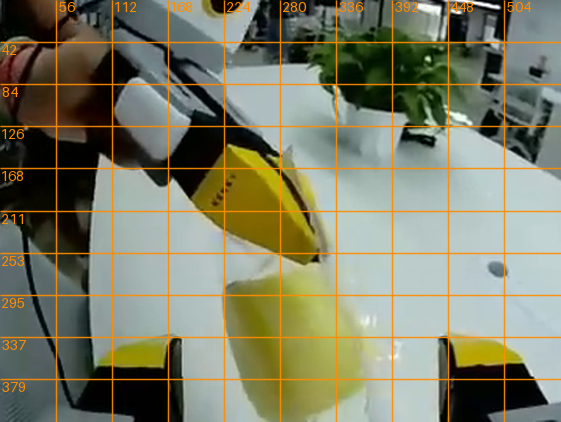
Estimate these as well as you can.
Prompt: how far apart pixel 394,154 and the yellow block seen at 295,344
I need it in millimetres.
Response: 774

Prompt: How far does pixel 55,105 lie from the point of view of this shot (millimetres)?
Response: 157

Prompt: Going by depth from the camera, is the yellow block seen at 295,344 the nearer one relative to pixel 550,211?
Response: Yes

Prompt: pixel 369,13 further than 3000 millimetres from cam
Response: Yes

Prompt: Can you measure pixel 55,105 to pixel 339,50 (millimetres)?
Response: 682

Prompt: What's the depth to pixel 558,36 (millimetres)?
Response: 3112

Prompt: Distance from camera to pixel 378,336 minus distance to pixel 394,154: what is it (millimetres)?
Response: -436

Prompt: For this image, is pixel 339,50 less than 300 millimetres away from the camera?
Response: No

